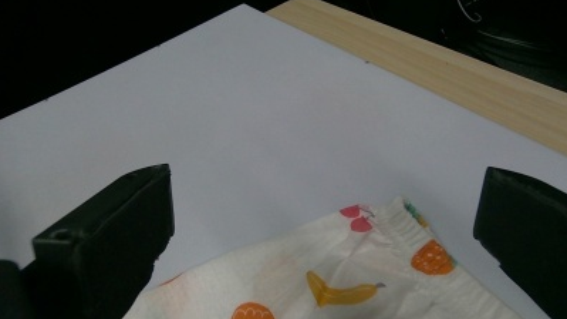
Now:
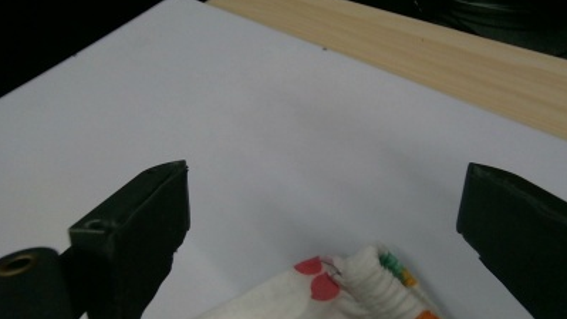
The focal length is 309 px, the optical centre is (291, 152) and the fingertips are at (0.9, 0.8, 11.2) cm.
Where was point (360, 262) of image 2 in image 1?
[390, 206]
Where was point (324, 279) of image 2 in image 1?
[360, 220]
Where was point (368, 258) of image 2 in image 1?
[396, 203]
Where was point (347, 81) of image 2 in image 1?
[384, 89]
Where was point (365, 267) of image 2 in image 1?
[394, 208]
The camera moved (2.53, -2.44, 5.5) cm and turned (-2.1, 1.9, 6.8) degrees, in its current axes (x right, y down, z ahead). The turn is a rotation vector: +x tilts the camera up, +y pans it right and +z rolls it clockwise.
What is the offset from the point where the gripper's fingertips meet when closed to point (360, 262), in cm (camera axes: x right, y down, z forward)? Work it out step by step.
Same point in image 1: (390, 206)
Lens distortion: small
Corrected for the turn = (390, 206) rotated by (2.1, -1.9, -6.8) degrees = (383, 183)
Disparity in y = 183 - 262 = -79 px
Pixels from centre = 183 - 152 = 31 px
Depth = (focal length * move down - pixels from centre * move ahead) / disparity = (309 * (-2.44) - 31 * 5.5) / (-79) = (-753.96 - 170.5) / (-79) = -924.46 / (-79) = 11.7 cm
Right of the camera = (x - centre x) * depth / focal length = (360 - 291) * 11.7 / 309 = 2.6 cm
Down from the camera = (y - centre y) * depth / focal length = (262 - 152) * 11.7 / 309 = 4.2 cm
From the fingertips = (right, down, depth) - fingertips = (2.6, 4.2, 11.7) - (0.9, 0.8, 11.2) = (1.7, 3.4, 0.5) cm
Would the fingertips close on that exact spot? no
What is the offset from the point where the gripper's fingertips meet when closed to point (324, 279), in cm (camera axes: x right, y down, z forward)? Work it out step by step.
Same point in image 1: (360, 220)
Lens distortion: small
Corrected for the turn = (360, 220) rotated by (2.1, -1.9, -6.8) degrees = (356, 200)
Disparity in y = 200 - 279 = -79 px
Pixels from centre = 200 - 152 = 48 px
Depth = (focal length * move down - pixels from centre * move ahead) / disparity = (309 * (-2.44) - 48 * 5.5) / (-79) = (-753.96 - 264) / (-79) = -1017.96 / (-79) = 12.9 cm
Right of the camera = (x - centre x) * depth / focal length = (324 - 291) * 12.9 / 309 = 1.4 cm
Down from the camera = (y - centre y) * depth / focal length = (279 - 152) * 12.9 / 309 = 5.3 cm
From the fingertips = (right, down, depth) - fingertips = (1.4, 5.3, 12.9) - (0.9, 0.8, 11.2) = (0.5, 4.5, 1.7) cm
Would the fingertips close on that exact spot? no
